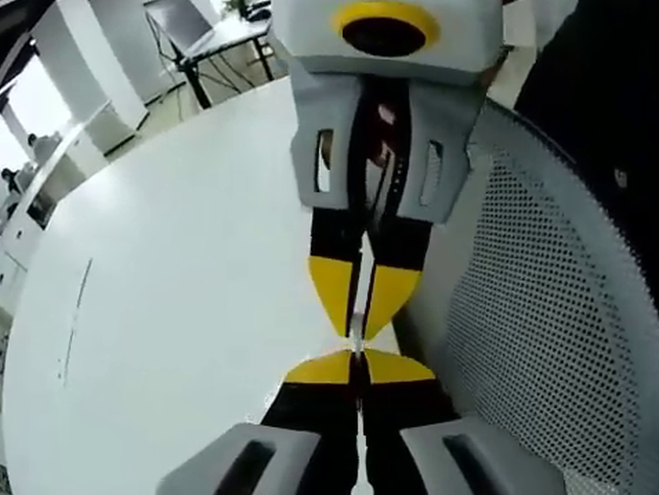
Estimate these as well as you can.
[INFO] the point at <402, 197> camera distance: 12 centimetres.
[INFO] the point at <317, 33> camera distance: 7 centimetres.
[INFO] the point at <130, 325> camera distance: 35 centimetres.
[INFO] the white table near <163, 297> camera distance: 36 centimetres.
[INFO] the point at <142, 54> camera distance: 311 centimetres.
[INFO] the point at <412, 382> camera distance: 8 centimetres.
